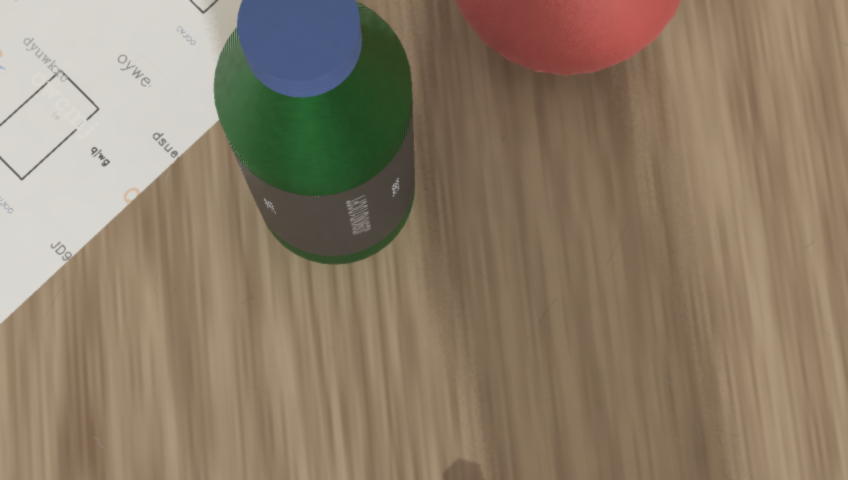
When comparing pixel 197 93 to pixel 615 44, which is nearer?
pixel 615 44

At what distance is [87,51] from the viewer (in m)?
0.554

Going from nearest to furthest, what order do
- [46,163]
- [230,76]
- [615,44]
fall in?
[230,76], [615,44], [46,163]

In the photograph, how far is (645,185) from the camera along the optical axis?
54.3 cm

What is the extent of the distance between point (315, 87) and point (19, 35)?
0.206 meters

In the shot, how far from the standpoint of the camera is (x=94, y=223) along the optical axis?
0.541 metres

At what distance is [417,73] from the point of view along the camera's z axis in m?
0.552

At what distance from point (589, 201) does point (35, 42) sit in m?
0.202

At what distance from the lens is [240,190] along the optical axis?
54.3 cm

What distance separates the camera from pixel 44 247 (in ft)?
1.768

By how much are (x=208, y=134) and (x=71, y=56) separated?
57 millimetres

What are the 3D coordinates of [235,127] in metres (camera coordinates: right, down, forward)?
(-0.051, -0.030, 0.424)

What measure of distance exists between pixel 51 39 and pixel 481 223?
165 mm

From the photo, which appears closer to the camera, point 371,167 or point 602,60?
point 371,167

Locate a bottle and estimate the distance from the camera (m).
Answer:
(320,124), 0.408 m

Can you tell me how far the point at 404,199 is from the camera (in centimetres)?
50.7

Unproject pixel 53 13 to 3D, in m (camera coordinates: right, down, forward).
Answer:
(-0.131, -0.080, 0.557)

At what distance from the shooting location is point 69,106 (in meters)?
0.550
